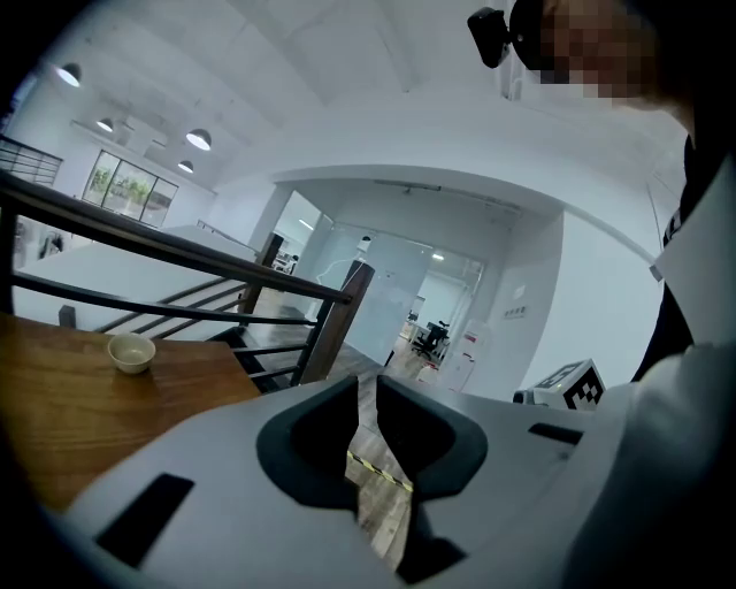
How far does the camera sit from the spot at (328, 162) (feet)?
5.6 feet
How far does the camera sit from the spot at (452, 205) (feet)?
9.3 feet
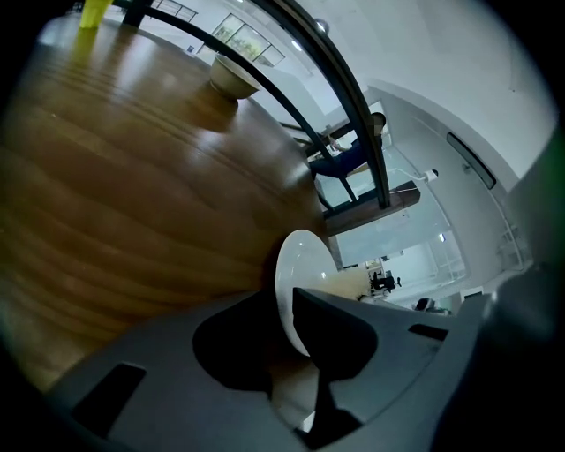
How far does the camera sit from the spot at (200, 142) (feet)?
0.4 feet
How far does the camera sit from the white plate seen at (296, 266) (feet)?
0.5 feet
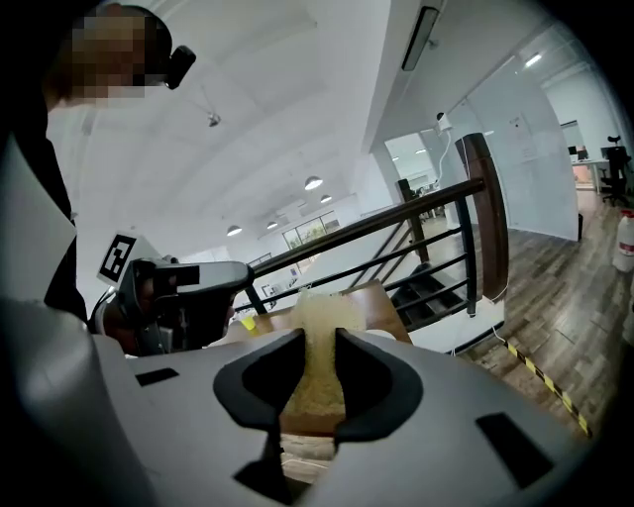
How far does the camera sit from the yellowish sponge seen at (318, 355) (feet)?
0.3 feet
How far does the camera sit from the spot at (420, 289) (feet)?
6.1 feet
